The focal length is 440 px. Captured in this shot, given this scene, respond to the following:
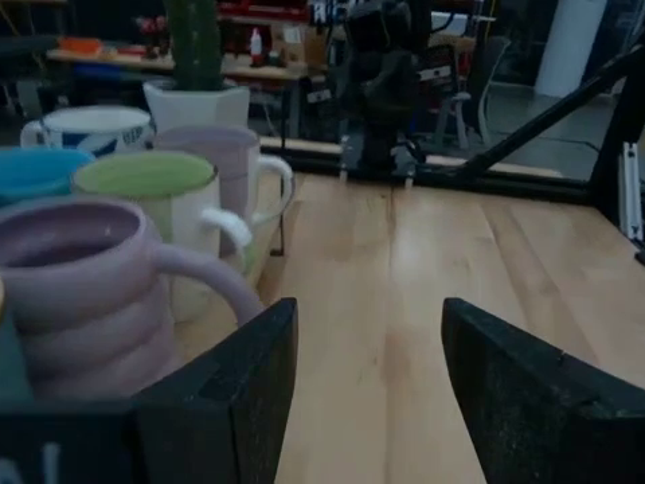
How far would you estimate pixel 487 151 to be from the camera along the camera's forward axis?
69.7 cm

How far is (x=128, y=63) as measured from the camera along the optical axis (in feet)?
9.868

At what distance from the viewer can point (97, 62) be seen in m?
3.004

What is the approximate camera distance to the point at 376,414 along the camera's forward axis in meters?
0.307

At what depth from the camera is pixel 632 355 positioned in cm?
38.0

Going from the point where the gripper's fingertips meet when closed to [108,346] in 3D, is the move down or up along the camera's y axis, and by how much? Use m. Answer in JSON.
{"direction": "down", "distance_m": 0.025}

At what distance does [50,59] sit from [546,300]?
12.158 feet

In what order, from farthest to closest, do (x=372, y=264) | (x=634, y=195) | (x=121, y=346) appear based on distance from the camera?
1. (x=634, y=195)
2. (x=372, y=264)
3. (x=121, y=346)

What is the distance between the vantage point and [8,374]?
0.137m

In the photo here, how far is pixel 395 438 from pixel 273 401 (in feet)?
0.795

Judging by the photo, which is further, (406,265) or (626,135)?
(626,135)

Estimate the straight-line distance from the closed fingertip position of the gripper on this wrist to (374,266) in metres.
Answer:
0.381

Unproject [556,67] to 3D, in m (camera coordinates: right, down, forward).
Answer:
(2.852, -2.117, 5.169)

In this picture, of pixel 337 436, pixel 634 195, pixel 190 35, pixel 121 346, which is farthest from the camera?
pixel 634 195

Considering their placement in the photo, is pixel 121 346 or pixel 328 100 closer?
pixel 121 346

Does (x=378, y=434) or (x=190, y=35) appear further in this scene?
(x=190, y=35)

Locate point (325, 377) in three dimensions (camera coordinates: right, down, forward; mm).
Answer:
(3, 105, 337)

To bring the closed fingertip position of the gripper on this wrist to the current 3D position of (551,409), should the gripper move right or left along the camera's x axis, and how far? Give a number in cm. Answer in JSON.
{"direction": "right", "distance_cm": 1.9}

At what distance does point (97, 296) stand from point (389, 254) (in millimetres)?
376

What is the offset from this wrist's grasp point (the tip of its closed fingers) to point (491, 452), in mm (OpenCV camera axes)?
(18, 19, -29)

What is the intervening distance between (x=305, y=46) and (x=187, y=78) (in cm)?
307.0

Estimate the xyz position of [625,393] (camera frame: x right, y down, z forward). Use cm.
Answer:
(4.3, 2.1, 5.9)

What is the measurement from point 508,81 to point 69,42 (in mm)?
4766

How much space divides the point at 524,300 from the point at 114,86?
331.1 cm

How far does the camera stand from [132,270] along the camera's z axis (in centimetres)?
19.1

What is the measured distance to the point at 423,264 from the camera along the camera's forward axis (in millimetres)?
500

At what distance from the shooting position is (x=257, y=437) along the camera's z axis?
71 mm
